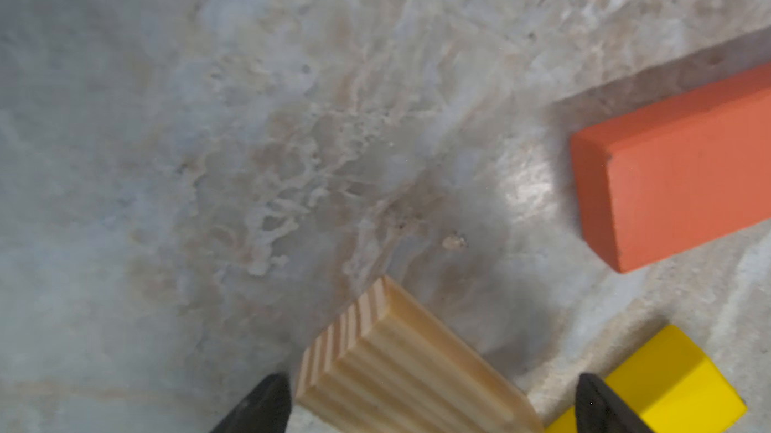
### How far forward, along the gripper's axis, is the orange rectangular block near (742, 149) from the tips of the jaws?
Approximately 11 millimetres.

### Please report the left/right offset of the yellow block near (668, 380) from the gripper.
63 millimetres to the right or so.

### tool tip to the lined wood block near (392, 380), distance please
Estimated at 17 millimetres.

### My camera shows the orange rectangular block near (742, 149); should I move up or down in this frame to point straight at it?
The gripper should go up.

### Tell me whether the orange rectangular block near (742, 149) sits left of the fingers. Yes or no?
no

